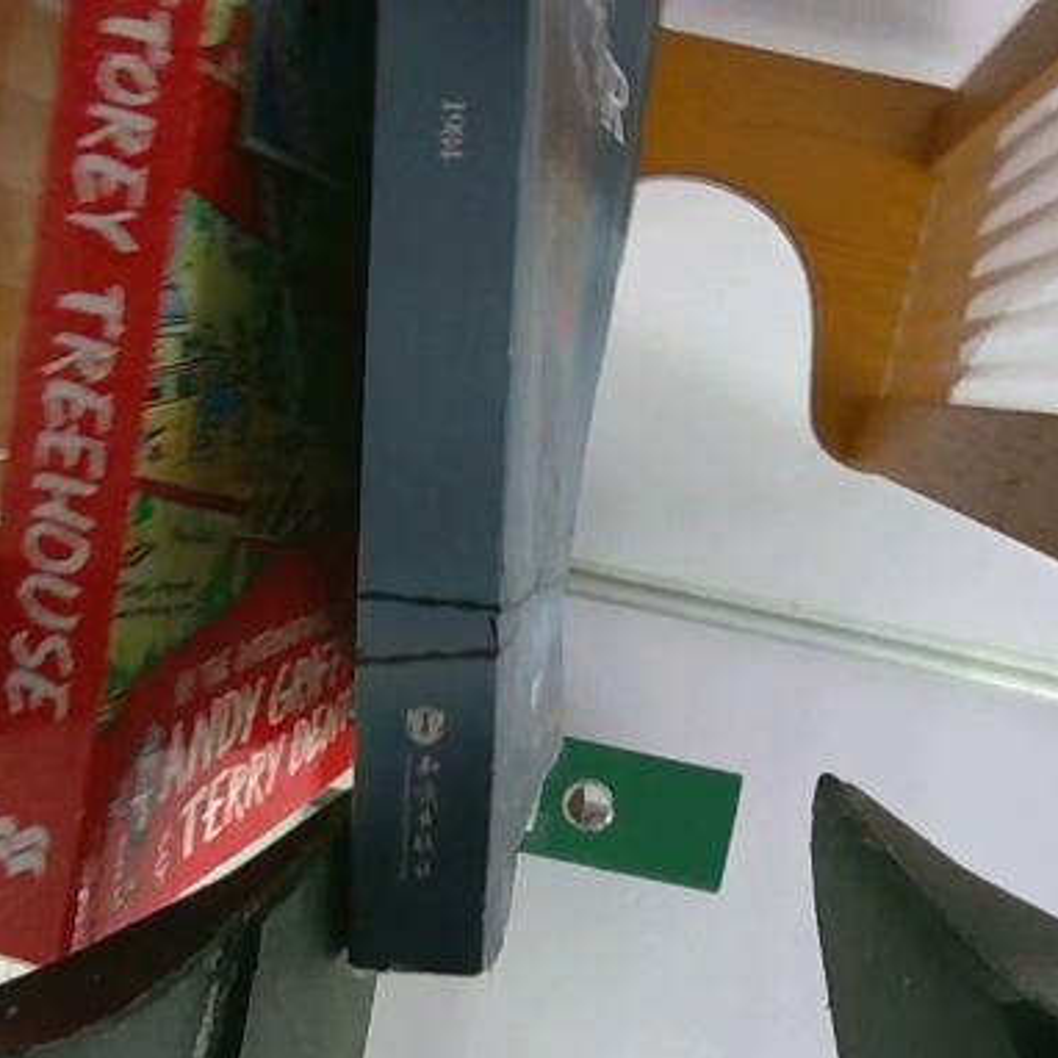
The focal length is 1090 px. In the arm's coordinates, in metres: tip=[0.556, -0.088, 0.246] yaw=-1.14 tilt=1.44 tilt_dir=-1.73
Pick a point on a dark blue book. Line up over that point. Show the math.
Dark blue book: pixel (505, 98)
Going straight down, the gripper lands at: (242, 747)
Gap right in the image ~ 0.067 m
Gap up in the image ~ 0.052 m
Image right, in the arm's axes = (cos(yaw), sin(yaw)) = (cos(-1.14), sin(-1.14)) = (0.418, -0.909)
Image up, in the arm's axes = (-sin(yaw), cos(yaw)) = (0.909, 0.418)
Move = gap right * image right + gap up * image up = 0.067 * (0.418, -0.909) + 0.052 * (0.909, 0.418) = (0.075, -0.039) m
Target = tip + move = (0.556, -0.088) + (0.075, -0.039) = (0.631, -0.127) m
Length of the move = sqrt(0.075**2 + (-0.039)**2) = 0.085 m
Lined up to begin with (within 0.02 m)? 0.085 >= 0.02, so no
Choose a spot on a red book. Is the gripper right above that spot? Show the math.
Red book: pixel (162, 691)
Going straight down, the gripper lands at: (242, 747)
Gap right in the image ~ 0.005 m, ignoring height (the point only appears left of the landing spot because of the viewpoint)
Gap up in the image ~ 0.025 m
Image right, in the arm's axes = (cos(yaw), sin(yaw)) = (cos(-1.14), sin(-1.14)) = (0.418, -0.909)
Image up, in the arm's axes = (-sin(yaw), cos(yaw)) = (0.909, 0.418)
Move = gap right * image right + gap up * image up = 0.005 * (0.418, -0.909) + 0.025 * (0.909, 0.418) = (0.025, 0.006) m
Target = tip + move = (0.556, -0.088) + (0.025, 0.006) = (0.581, -0.082) m
Length of the move = sqrt(0.025**2 + 0.006**2) = 0.026 m
Lined up (within 0.02 m)? 0.026 >= 0.02, so no
